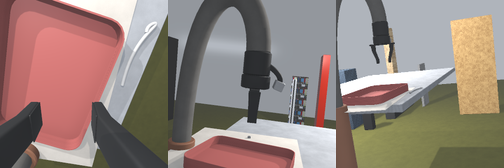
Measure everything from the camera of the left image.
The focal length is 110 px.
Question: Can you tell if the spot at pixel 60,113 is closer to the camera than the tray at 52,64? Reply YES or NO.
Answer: NO

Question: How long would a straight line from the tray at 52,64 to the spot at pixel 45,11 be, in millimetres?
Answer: 96

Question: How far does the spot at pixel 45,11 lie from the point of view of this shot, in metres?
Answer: 0.190

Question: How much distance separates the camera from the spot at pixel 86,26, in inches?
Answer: 7.9

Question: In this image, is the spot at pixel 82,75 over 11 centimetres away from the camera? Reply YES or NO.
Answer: YES

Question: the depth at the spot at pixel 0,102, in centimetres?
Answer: 24.1

